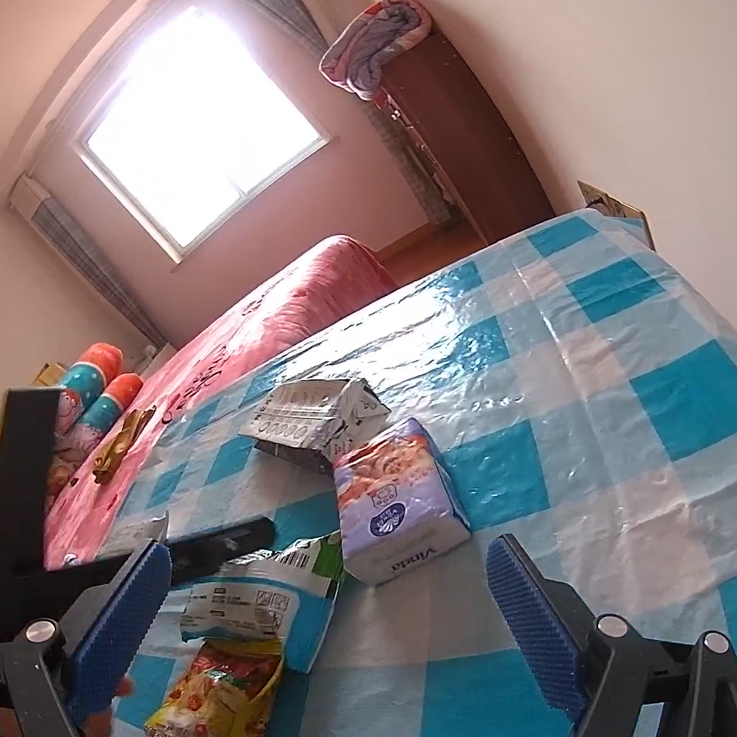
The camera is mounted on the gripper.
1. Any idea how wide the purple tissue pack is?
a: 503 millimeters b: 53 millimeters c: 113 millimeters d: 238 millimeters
b
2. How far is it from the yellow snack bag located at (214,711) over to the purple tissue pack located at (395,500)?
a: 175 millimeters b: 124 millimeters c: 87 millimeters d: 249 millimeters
b
